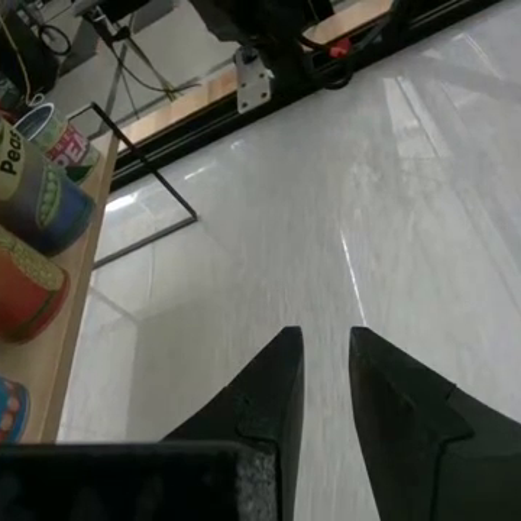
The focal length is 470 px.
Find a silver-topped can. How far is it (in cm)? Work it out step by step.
Location: (45, 129)
Opposite edges: (30, 112), (89, 173)
Size in the image = sqrt((89 - 30)^2 + (173 - 112)^2) = 85 px
True size: about 7.2 cm
Depth = focal length * true size / size in the image = 470 * 7.2 / 85 = 39.8 cm
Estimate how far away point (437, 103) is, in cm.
49.8
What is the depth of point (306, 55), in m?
0.60
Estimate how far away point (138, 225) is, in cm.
62.4
